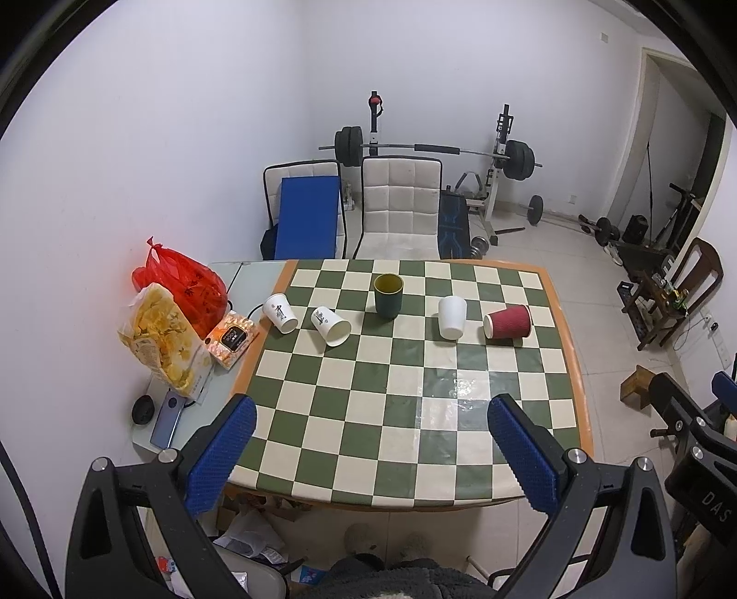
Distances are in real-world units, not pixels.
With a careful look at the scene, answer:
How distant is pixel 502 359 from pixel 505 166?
73.87 inches

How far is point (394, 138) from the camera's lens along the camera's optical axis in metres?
2.043

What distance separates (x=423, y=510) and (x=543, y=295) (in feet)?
2.344

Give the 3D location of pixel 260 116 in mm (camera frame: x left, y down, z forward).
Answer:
(553, -980, 1085)

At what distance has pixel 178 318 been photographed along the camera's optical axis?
49.8 cm

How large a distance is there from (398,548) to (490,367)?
34.86 inches

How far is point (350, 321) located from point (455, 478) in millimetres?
466

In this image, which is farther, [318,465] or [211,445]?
[318,465]

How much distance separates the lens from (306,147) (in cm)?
184.9

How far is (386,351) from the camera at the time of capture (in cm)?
68.2

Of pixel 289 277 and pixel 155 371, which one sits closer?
pixel 155 371

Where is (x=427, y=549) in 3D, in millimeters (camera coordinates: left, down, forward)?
(-231, 965, 826)

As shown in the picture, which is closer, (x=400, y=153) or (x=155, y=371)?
(x=155, y=371)

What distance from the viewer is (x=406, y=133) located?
199.9 centimetres

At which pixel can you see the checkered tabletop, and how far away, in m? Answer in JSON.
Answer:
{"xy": [415, 415], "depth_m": 0.577}

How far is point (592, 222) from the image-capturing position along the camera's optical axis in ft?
7.606

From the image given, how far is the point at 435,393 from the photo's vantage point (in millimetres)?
607

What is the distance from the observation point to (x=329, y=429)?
56.2 cm
